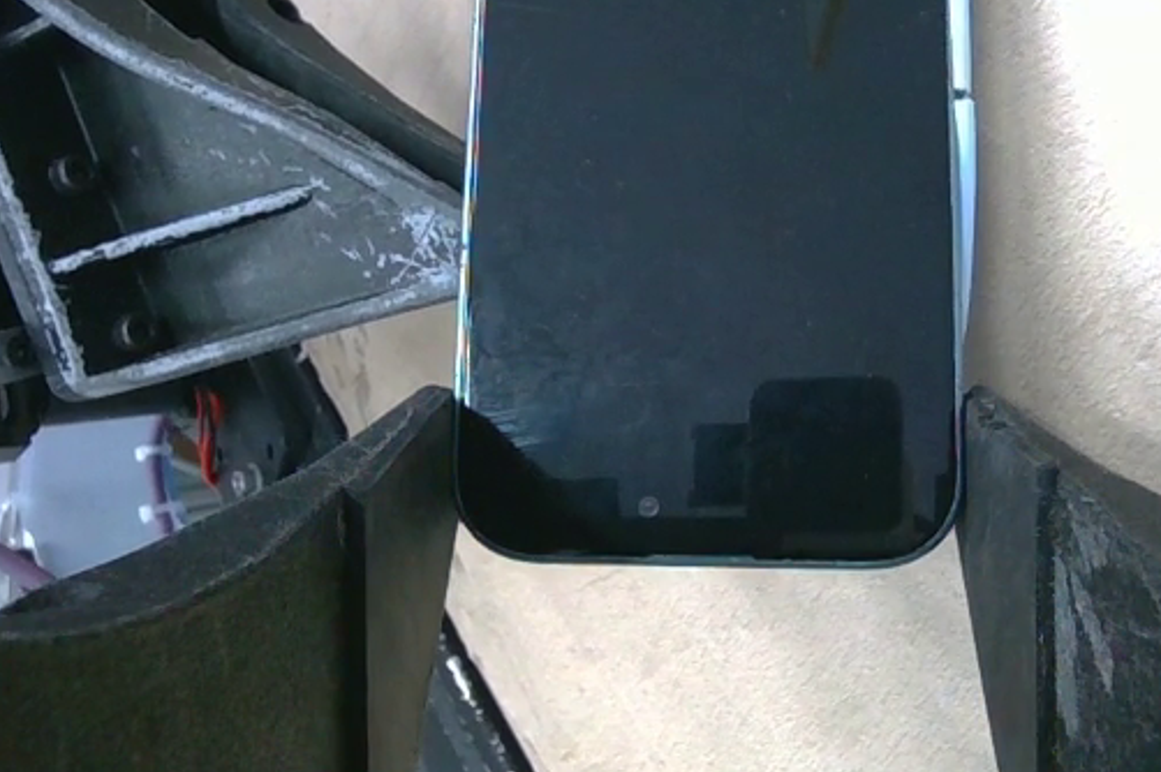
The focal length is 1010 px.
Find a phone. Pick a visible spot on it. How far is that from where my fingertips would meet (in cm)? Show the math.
Where the fingertips would meet: pixel (708, 408), depth ≈ 15.0 cm
Phone: pixel (718, 243), depth ≈ 14.2 cm
Forward = object depth − fingertip depth = 14.2 − 15.0 = -0.8 cm
Right of the fingertips ≈ 0.1 cm
Down from the fingertips ≈ -2.4 cm
Distance = √(forward² + right² + down²) = √((-0.8)² + 0.1² + (-2.4)²) = 2.5 cm
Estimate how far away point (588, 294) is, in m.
0.14
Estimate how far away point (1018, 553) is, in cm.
11.3
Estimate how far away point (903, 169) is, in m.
0.14
